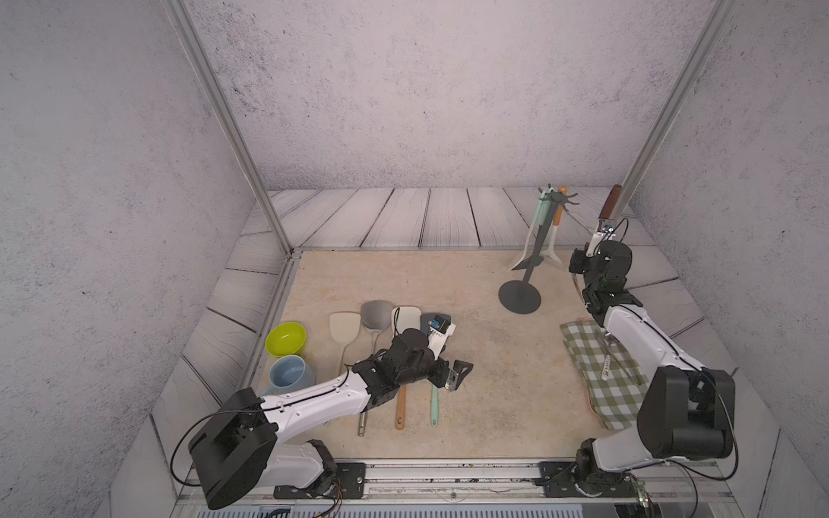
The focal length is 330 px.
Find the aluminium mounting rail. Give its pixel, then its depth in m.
(395, 489), 0.738 m
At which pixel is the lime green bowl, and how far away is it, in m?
(286, 338), 0.978 m
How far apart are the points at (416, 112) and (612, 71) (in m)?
0.503
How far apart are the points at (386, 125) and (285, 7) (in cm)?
33.1
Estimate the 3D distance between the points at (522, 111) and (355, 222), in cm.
64.5
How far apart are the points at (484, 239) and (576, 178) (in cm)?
36.8
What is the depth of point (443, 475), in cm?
76.0
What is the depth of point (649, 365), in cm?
50.1
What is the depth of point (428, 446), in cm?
80.2
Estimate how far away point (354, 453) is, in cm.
79.2
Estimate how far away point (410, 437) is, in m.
0.814
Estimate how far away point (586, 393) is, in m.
0.868
